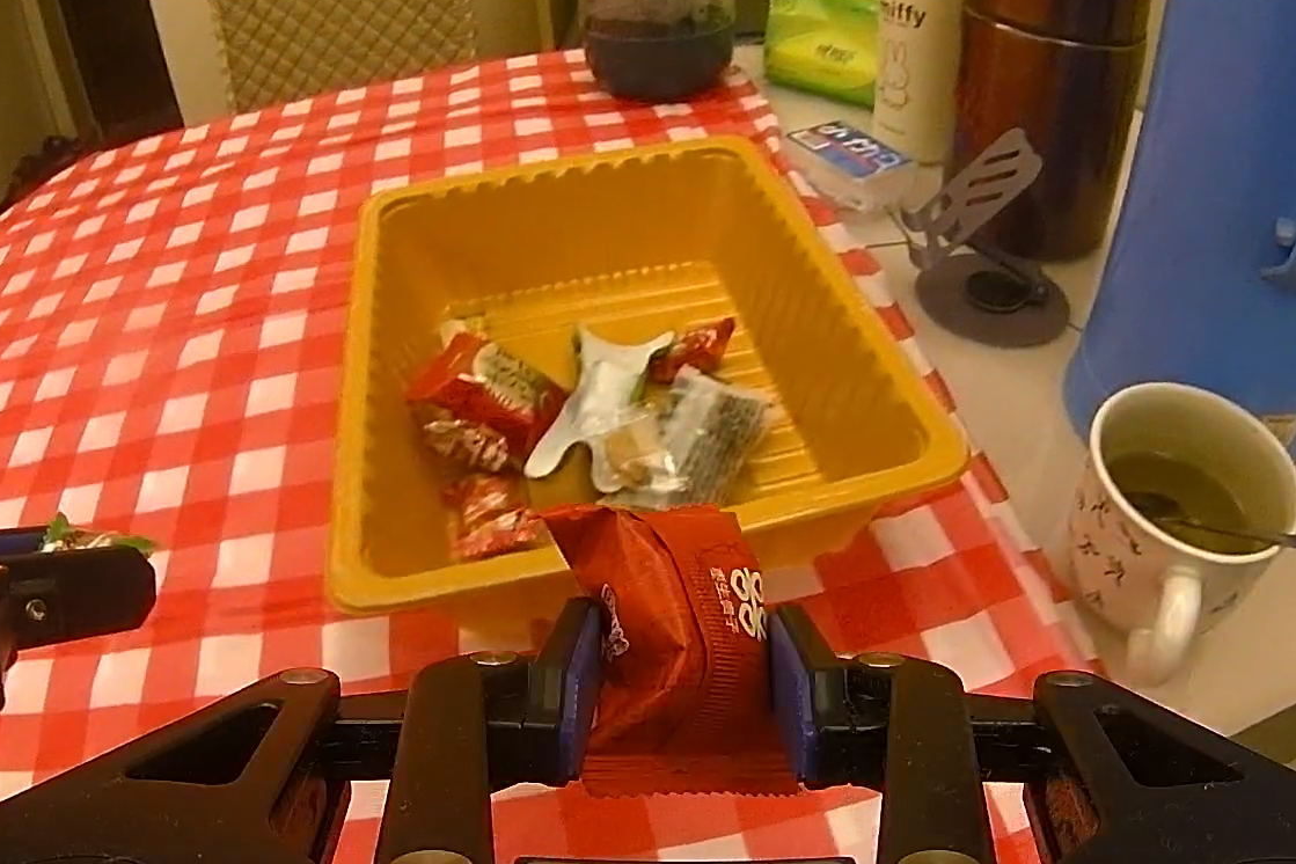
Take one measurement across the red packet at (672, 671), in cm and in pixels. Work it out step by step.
Real span ≈ 4.5 cm
Opposite edges: (649, 512), (691, 791)
Span in the image = √((691 − 649)² + (791 − 512)²) = 282 px
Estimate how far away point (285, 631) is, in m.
0.311
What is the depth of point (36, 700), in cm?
27.9
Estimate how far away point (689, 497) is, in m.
0.331
